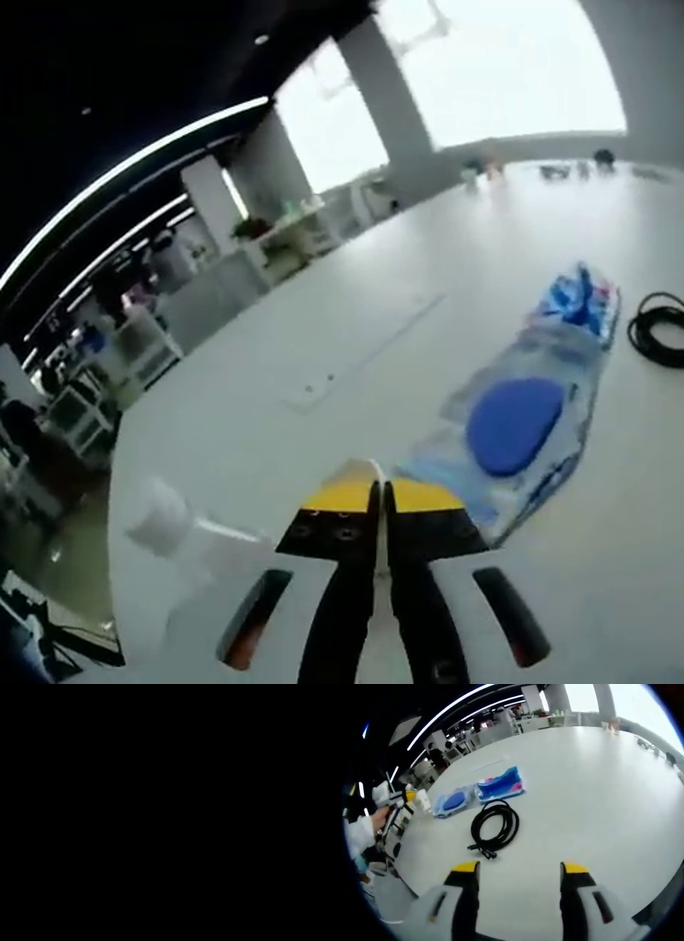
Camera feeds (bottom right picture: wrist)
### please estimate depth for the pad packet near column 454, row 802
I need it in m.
0.34 metres

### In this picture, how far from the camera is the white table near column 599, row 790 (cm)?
20 centimetres

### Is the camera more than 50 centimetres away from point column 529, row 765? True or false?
False

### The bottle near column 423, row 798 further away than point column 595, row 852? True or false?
True

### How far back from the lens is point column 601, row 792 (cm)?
19 centimetres

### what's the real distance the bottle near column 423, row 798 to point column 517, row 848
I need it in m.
0.39 metres

